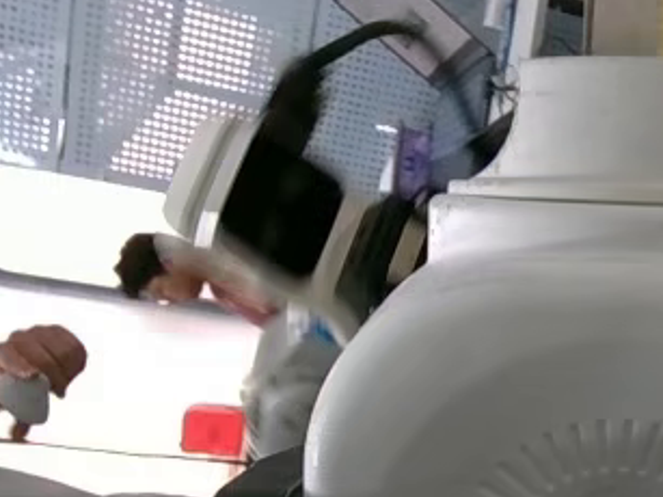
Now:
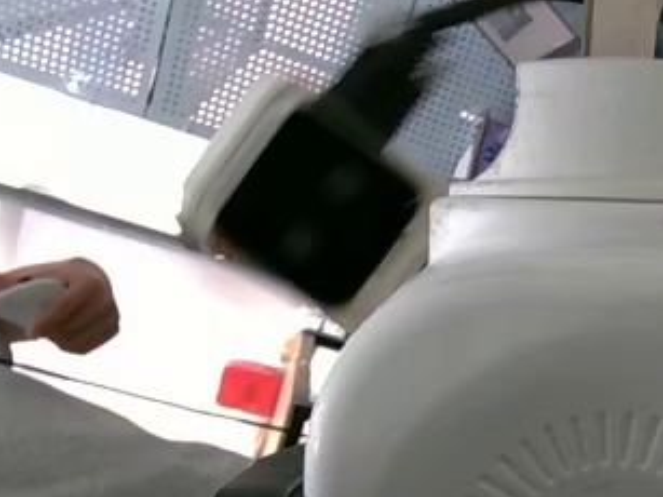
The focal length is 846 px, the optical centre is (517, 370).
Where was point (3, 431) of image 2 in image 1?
out of view
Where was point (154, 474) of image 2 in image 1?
out of view
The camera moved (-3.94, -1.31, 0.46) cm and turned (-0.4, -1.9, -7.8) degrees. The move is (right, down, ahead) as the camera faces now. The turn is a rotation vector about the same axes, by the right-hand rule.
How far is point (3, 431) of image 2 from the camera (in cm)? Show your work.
Match in image 1: out of view, so can't triangulate
Depth by eye ≈ 78.6 cm
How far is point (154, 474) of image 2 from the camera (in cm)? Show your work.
Match in image 1: out of view, so can't triangulate
Depth by eye ≈ 82.4 cm
